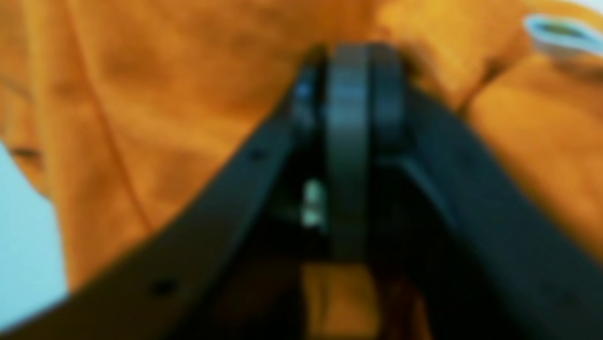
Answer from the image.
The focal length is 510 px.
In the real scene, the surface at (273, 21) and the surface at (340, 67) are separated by 1.0 inches, point to point.
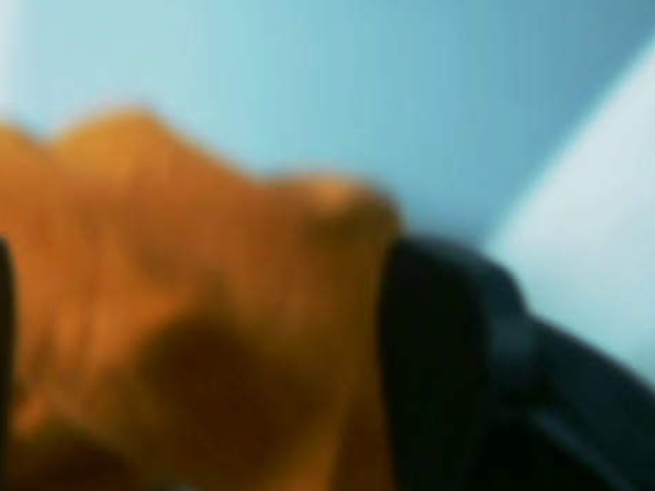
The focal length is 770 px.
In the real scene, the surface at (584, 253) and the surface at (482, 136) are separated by 1.3 inches, point to point.
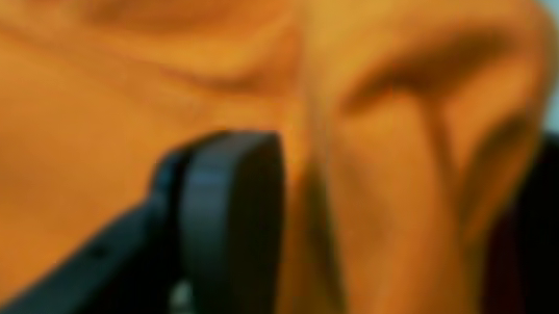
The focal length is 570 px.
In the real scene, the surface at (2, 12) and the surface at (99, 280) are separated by 4.8 inches, point to point.
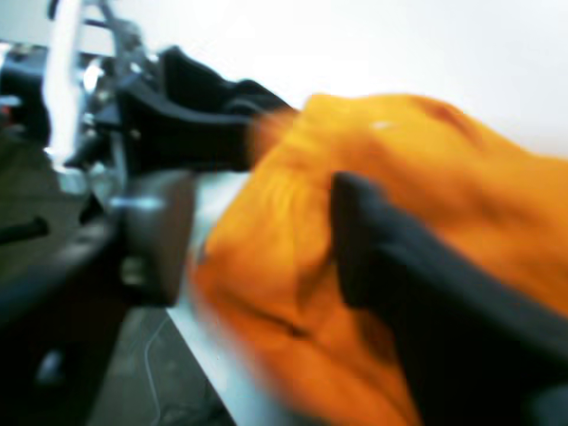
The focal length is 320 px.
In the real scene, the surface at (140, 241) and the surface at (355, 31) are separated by 8.3 inches, point to point.
